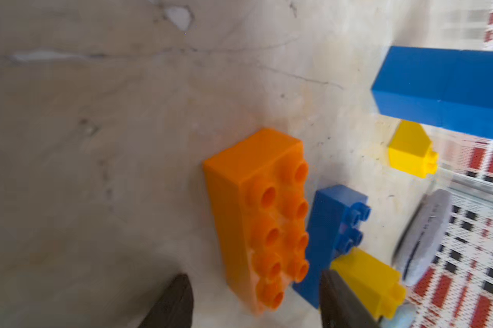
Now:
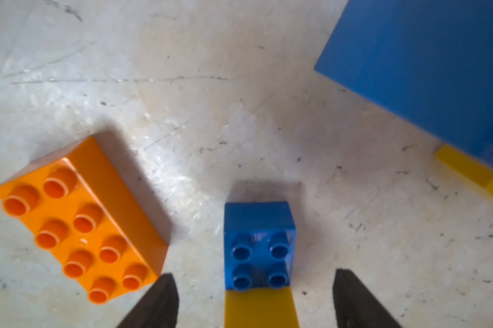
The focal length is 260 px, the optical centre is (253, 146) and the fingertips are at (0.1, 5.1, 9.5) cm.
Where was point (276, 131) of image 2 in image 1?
[349, 130]
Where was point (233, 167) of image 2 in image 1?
[328, 157]
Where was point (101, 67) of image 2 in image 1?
[292, 63]
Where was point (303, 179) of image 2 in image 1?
[350, 165]
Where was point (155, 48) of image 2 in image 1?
[322, 56]
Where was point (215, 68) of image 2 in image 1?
[342, 79]
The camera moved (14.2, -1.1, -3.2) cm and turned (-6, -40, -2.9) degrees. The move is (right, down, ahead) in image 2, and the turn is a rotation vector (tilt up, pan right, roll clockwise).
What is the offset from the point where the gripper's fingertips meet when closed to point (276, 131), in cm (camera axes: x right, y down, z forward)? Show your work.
Match in image 1: (349, 130)
Lens distortion: small
Corrected for the turn = (349, 130) rotated by (6, 40, 2.9) degrees = (718, 91)
Disparity in x = 718 - 276 = 442 px
Pixels from centre = 718 - 253 = 465 px
Depth = (focal length · move right - pixels from centre · move ahead) / disparity = (260 · 14.2 - 465 · (-3.2)) / 442 = (3692 - (-1488)) / 442 = 5180 / 442 = 11.7 cm
Right of the camera = (x - centre x) · depth / focal length = (276 - 253) · 11.7 / 260 = 1.0 cm
Down from the camera = (y - centre y) · depth / focal length = (131 - 146) · 11.7 / 260 = -0.7 cm
From the fingertips = (right, down, depth) - fingertips = (1.0, -0.7, 11.7) - (0.1, 5.1, 9.5) = (0.9, -5.8, 2.2) cm
Would closing now pinch that exact spot? no
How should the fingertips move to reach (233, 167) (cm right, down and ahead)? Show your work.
Match in image 1: (328, 157)
Lens distortion: small
Corrected for the turn = (328, 157) rotated by (6, 40, 2.9) degrees = (639, 140)
Disparity in x = 639 - 233 = 406 px
Pixels from centre = 639 - 253 = 386 px
Depth = (focal length · move right - pixels from centre · move ahead) / disparity = (260 · 14.2 - 386 · (-3.2)) / 406 = (3692 - (-1235.2)) / 406 = 4927.2 / 406 = 12.1 cm
Right of the camera = (x - centre x) · depth / focal length = (233 - 253) · 12.1 / 260 = -0.9 cm
Down from the camera = (y - centre y) · depth / focal length = (167 - 146) · 12.1 / 260 = 1.0 cm
From the fingertips = (right, down, depth) - fingertips = (-0.9, 1.0, 12.1) - (0.1, 5.1, 9.5) = (-1.0, -4.1, 2.6) cm
Would closing now pinch that exact spot? no
